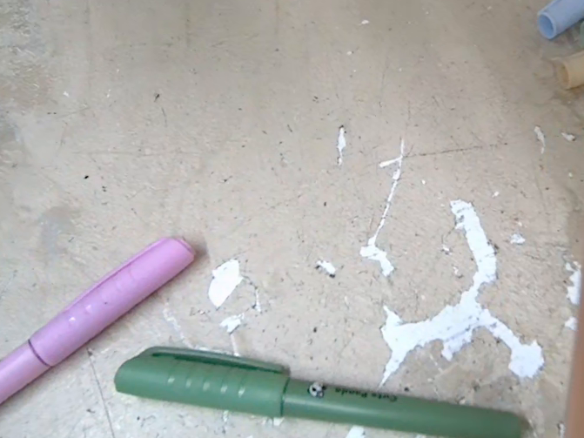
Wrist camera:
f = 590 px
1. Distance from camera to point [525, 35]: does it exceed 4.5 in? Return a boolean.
True
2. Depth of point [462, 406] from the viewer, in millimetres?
Roughly 197 mm.
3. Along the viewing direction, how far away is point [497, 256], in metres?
Roughly 0.223 m.
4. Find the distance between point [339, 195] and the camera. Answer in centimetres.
Roughly 24.9 cm.
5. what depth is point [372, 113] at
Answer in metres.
Roughly 0.264 m.
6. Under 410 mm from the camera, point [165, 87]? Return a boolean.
True
